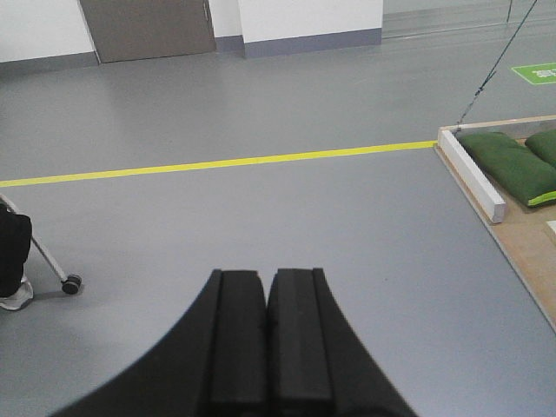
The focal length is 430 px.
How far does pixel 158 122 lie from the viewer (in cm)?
236.5

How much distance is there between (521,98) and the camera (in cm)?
210.9

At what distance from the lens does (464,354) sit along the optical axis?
104.8 centimetres

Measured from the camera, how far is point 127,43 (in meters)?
3.287

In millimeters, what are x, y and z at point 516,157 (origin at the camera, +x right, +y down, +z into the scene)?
(868, -112, 1519)

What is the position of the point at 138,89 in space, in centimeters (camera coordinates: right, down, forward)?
(-83.7, -65.0, 281.7)

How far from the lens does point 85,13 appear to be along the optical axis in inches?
124.85

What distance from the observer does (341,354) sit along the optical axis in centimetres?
9.6

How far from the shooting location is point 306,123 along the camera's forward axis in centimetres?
214.8

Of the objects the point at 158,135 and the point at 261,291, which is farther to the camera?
the point at 158,135

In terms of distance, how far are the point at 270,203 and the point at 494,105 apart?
1250mm

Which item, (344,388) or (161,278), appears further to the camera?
(161,278)

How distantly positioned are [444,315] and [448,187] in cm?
59.5

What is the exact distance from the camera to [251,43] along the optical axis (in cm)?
301.5

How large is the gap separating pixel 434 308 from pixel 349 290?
228 mm

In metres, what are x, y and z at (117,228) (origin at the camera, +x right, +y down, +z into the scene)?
(-0.560, 0.143, 1.623)

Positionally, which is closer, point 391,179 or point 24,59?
point 391,179

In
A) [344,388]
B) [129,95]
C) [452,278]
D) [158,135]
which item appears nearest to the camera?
[344,388]

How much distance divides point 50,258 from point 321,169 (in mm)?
1035

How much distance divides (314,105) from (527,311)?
4.839 ft

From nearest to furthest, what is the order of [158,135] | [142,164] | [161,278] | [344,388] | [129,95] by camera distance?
[344,388] → [161,278] → [142,164] → [158,135] → [129,95]

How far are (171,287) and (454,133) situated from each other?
1.242 m

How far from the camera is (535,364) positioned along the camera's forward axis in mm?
1005
